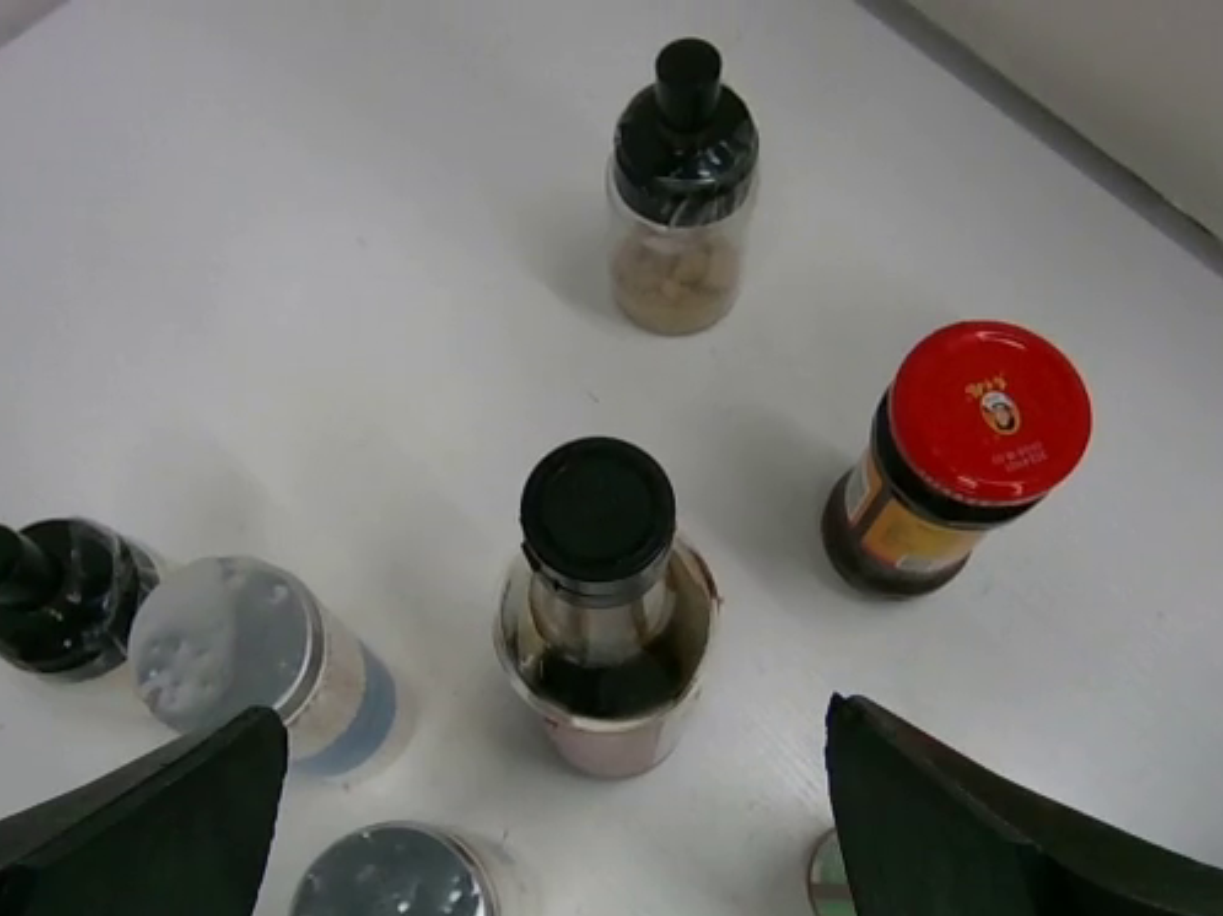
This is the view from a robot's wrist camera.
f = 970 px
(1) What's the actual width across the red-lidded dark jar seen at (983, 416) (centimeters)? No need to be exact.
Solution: The physical width of the red-lidded dark jar seen at (983, 416) comes out to 6 cm.
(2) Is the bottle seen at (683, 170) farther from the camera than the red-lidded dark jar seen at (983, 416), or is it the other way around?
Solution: Checking the bottle seen at (683, 170) against the red-lidded dark jar seen at (983, 416), the farther from the camera turns out to be the bottle.
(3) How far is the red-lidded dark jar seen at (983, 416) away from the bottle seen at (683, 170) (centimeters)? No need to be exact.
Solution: The vector from the red-lidded dark jar seen at (983, 416) to the bottle seen at (683, 170) has a length of 15 cm.
